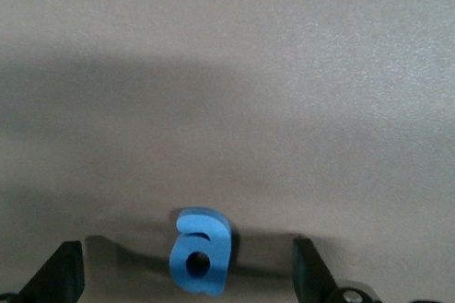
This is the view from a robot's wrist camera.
Prompt: Hey, how wide's the blue letter?
Response: 2 centimeters

Prompt: How long is the blue letter in actual size?
Response: 3 centimeters

Prompt: From the camera, how far is the blue letter?
Response: 15 centimeters

